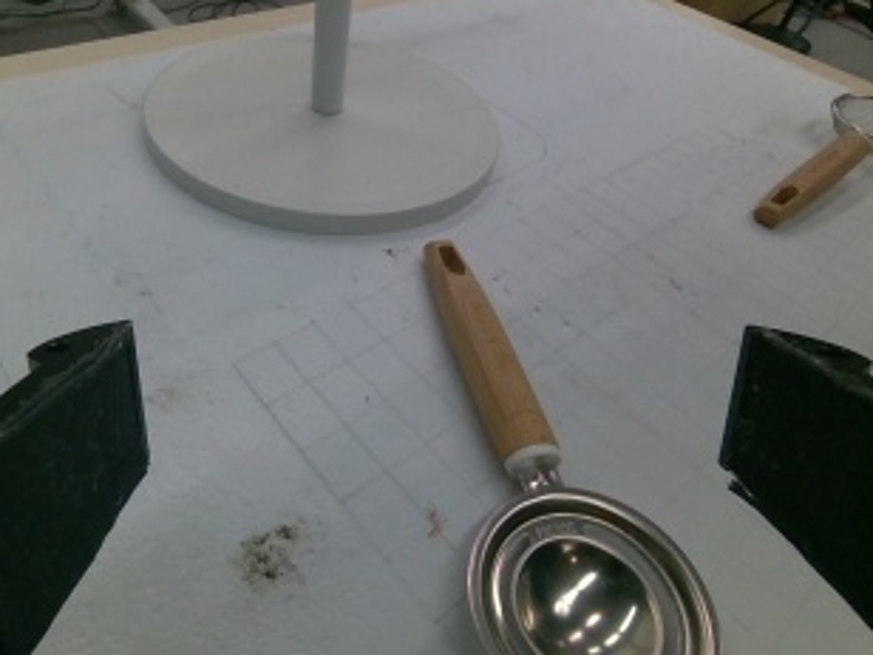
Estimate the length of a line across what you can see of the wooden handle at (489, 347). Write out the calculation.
True size ≈ 2.1 cm
Edge pixels: (460, 361), (509, 339)
Size in the image = sqrt((509 - 460)^2 + (361 - 339)^2) = 54 px
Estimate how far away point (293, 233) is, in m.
0.302
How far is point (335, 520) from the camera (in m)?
0.204
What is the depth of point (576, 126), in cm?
41.5
